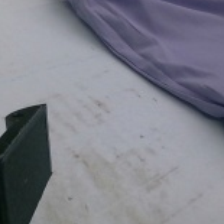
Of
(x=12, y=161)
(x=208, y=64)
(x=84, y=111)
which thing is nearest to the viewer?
(x=12, y=161)

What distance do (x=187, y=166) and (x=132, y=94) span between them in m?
0.08

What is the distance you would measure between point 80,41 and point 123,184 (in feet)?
0.57

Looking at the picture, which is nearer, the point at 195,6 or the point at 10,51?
the point at 10,51

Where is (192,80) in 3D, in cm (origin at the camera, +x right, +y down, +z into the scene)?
(6.6, -2.6, 25.3)

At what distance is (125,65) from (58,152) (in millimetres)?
119

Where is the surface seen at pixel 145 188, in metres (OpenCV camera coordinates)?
(0.020, 0.046, 0.185)

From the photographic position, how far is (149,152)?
208 millimetres

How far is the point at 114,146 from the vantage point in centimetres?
20.8

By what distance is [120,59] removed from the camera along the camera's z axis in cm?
29.0

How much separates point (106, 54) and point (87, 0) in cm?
6.4

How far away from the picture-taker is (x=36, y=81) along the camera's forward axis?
25.3cm

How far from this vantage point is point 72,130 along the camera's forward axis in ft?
0.70

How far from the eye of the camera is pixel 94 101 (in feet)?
0.79

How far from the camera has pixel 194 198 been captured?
0.18 meters

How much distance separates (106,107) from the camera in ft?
0.78

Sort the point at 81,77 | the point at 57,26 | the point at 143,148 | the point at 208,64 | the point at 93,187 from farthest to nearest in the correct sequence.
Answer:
the point at 57,26 > the point at 208,64 > the point at 81,77 > the point at 143,148 > the point at 93,187

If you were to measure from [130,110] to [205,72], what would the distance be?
0.07m

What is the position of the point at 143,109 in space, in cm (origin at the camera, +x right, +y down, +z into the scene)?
(2.5, -0.2, 24.2)

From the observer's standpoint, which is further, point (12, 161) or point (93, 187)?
point (93, 187)

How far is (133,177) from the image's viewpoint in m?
0.19

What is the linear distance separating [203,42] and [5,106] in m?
0.20
